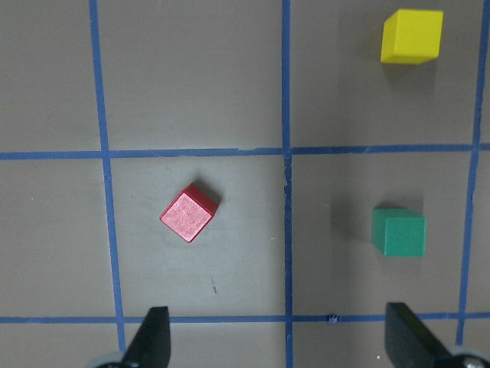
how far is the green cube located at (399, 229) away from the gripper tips 30cm
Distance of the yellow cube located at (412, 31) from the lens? 37cm
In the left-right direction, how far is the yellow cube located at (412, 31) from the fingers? right 16cm
